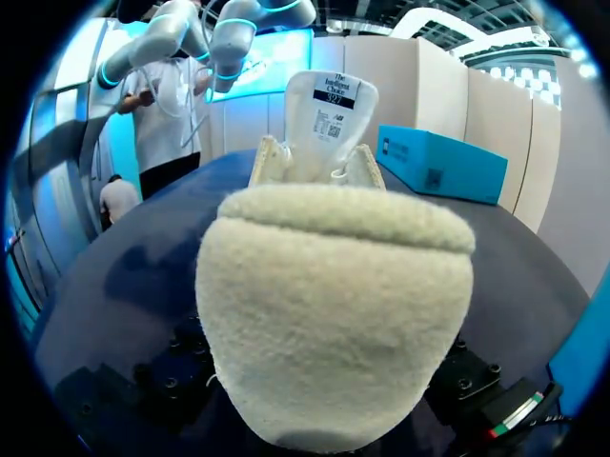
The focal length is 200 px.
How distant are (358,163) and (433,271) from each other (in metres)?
0.087

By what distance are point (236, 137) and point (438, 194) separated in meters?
1.926

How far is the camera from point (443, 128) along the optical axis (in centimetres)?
144.1

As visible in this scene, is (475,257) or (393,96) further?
(393,96)

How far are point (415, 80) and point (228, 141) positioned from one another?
72.35 inches

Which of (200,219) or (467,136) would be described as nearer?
(200,219)

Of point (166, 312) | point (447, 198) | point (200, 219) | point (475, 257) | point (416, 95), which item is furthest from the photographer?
point (416, 95)

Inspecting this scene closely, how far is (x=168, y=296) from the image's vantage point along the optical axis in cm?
14.1

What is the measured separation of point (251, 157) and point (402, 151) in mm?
530

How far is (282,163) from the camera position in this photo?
12.3cm

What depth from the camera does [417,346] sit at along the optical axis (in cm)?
3.8

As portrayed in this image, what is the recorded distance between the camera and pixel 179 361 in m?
0.049

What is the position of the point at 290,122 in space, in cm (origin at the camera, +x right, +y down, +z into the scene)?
(-2.1, -8.3, 13.1)

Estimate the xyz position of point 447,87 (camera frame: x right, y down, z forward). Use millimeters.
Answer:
(1215, -1388, 1207)

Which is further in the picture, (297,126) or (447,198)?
(447,198)

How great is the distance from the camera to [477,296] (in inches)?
5.92

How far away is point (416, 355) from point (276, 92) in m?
1.949

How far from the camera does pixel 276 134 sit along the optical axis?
1784mm

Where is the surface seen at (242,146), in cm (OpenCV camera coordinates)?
(-76.0, -88.7, 178.0)

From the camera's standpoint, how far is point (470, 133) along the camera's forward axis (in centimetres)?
149.3

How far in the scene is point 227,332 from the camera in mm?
44

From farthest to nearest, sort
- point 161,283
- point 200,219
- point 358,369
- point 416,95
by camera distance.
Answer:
point 416,95, point 200,219, point 161,283, point 358,369

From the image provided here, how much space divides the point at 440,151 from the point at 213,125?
2049 millimetres
